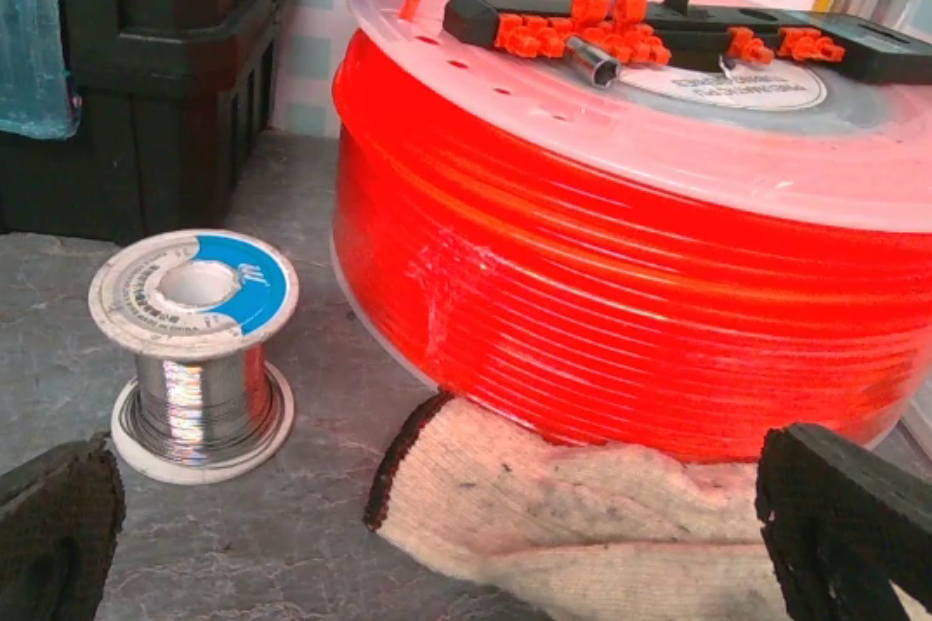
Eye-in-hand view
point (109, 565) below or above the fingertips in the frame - Below
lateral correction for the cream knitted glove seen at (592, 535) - Right
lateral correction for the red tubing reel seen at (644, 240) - Right
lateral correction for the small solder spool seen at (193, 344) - Left
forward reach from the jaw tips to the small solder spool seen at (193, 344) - 9.0 centimetres
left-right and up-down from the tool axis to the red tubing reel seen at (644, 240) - 6.7 centimetres to the right; 2.1 centimetres down
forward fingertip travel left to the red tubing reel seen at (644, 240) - 11.3 centimetres
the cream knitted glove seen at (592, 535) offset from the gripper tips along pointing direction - 7.4 centimetres
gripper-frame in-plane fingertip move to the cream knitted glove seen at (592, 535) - 5.3 centimetres to the right; 10.4 centimetres down
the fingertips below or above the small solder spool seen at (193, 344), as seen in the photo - Below
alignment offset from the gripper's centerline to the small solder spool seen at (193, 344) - 6.7 centimetres to the left; 4.4 centimetres down
